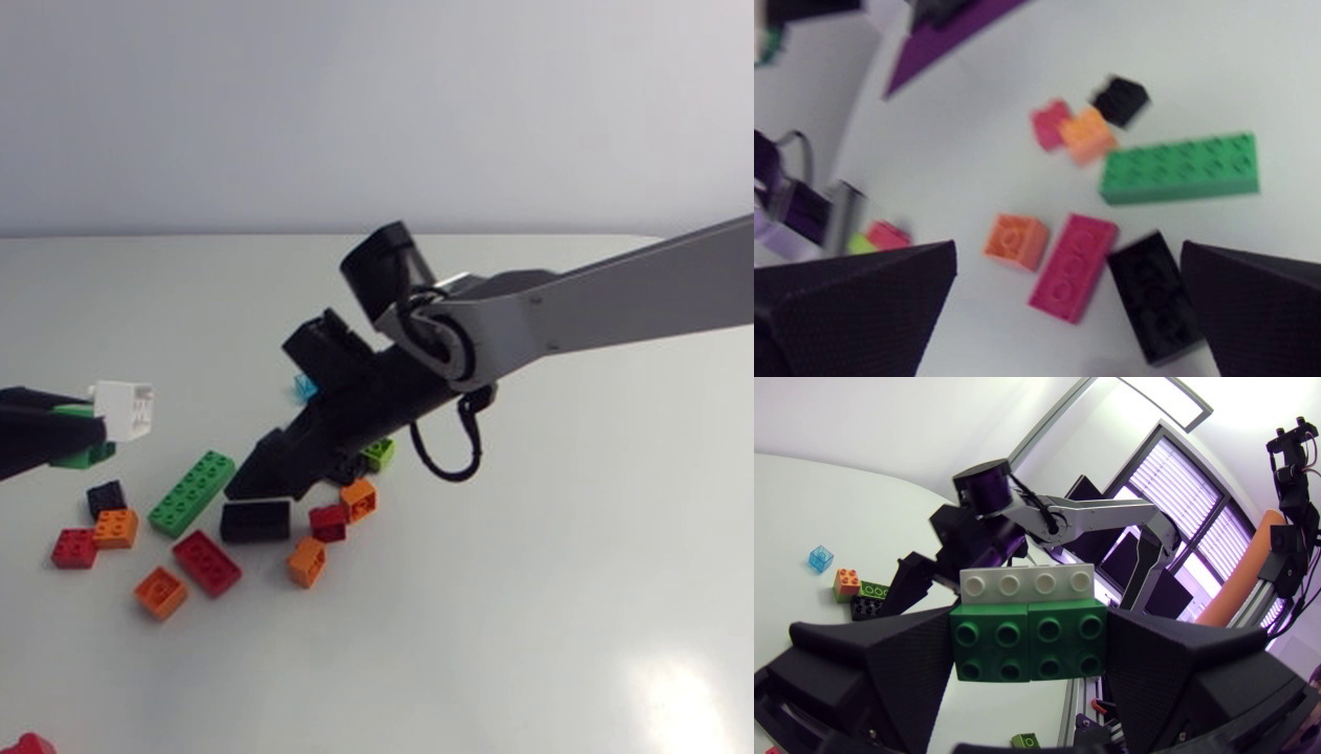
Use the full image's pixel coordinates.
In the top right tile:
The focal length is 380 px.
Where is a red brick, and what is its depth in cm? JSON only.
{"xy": [1074, 268], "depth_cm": 21.0}
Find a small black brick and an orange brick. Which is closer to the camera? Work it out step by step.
Small black brick: at (1122, 99), depth ≈ 26.9 cm
Orange brick: at (1017, 240), depth ≈ 23.4 cm
Comparison: 23.4 < 26.9
Closer to the camera: orange brick
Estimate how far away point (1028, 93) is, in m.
0.364
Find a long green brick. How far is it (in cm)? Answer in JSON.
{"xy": [1180, 168], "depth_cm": 20.8}
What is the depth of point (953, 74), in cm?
48.4
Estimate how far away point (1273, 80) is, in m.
0.237
